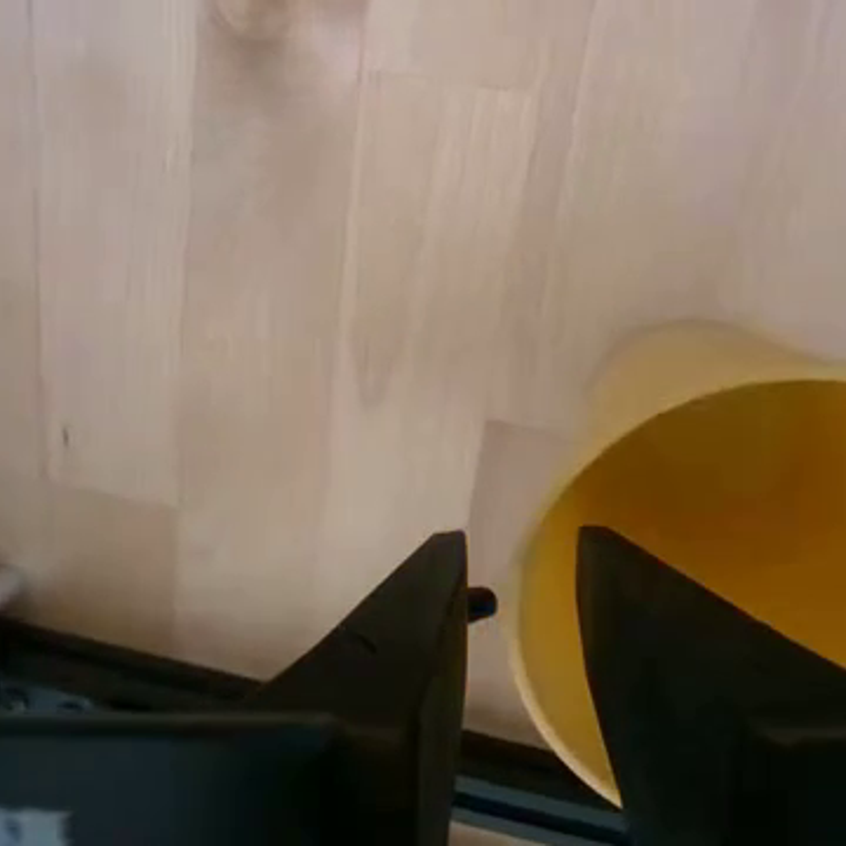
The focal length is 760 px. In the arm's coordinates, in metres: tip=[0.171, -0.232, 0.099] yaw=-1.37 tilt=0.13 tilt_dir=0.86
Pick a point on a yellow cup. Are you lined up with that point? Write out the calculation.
Yellow cup: at (800, 497)
Going straight down, the gripper lands at: (507, 396)
Offset right in the image ≈ 0.078 m
Offset up in the image ≈ -0.021 m
Image right, in the arm's axes = (cos(yaw), sin(yaw)) = (cos(-1.37), sin(-1.37)) = (0.199, -0.980)
Image up, in the arm's axes = (-sin(yaw), cos(yaw)) = (0.980, 0.199)
Move = offset right * image right + offset up * image up = 0.078 * (0.199, -0.980) + (-0.021) * (0.980, 0.199) = (-0.005, -0.081) m
Goal = tip + move = (0.171, -0.232) + (-0.005, -0.081) = (0.166, -0.313) m
Length of the move = sqrt((-0.005)^2 + (-0.081)^2) = 0.081 m
Lined up (within 0.02 m)? 0.081 >= 0.02, so no
